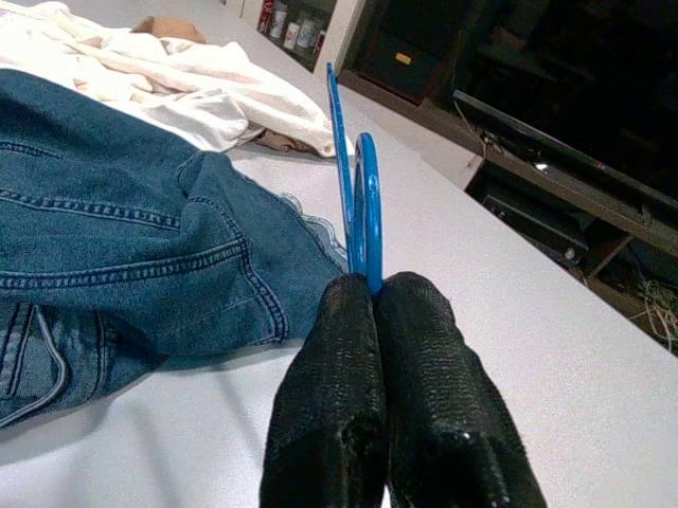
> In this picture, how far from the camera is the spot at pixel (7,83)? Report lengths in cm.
32.2cm
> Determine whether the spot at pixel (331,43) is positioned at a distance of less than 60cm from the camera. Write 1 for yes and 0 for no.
0
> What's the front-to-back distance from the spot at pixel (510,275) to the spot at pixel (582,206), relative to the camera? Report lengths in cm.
81.2cm
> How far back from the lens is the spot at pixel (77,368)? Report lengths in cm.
21.7cm
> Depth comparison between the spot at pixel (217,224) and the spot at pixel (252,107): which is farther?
the spot at pixel (252,107)
